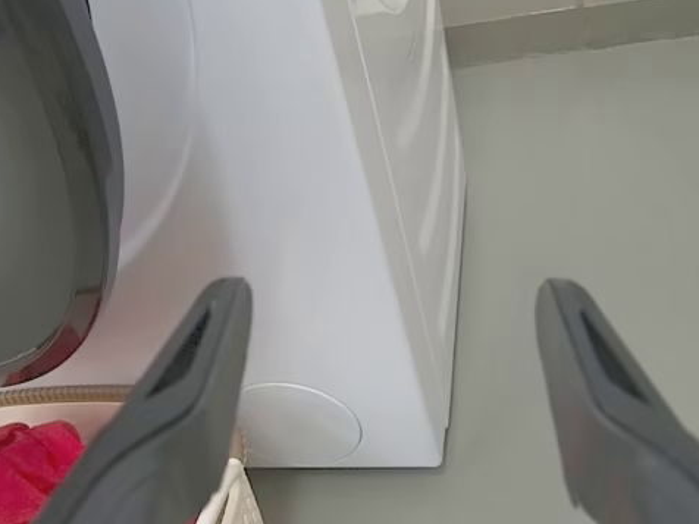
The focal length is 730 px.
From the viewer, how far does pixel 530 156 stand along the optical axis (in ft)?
3.10

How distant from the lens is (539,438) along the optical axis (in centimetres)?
61.4

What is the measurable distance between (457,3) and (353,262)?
887mm

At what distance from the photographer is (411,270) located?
1.665 feet

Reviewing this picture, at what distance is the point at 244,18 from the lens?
0.36 m

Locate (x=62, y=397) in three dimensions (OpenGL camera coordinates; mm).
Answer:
(-225, -105, -579)

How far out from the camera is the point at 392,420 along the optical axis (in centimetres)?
55.2

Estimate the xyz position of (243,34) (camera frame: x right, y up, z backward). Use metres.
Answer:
(-0.054, 0.115, -0.364)

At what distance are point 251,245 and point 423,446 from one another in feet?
0.74

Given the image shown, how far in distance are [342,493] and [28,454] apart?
251mm

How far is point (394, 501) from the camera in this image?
0.60 metres

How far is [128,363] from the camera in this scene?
553mm

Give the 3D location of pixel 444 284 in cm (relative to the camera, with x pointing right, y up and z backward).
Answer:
(8.4, -1.9, -64.5)

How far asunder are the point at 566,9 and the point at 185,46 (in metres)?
0.88

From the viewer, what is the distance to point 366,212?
1.397 feet

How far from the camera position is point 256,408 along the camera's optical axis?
566 millimetres
